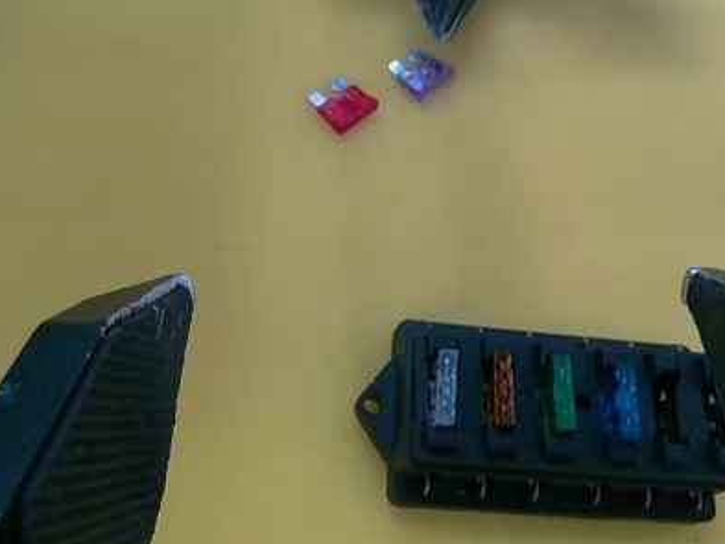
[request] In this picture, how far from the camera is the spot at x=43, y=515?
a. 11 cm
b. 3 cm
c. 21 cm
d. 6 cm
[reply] d.
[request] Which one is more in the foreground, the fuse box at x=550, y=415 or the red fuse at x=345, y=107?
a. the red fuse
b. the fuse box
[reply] b.
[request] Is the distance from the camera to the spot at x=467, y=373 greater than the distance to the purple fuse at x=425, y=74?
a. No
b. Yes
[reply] a.
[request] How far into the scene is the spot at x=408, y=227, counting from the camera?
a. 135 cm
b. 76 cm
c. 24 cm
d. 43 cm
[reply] c.
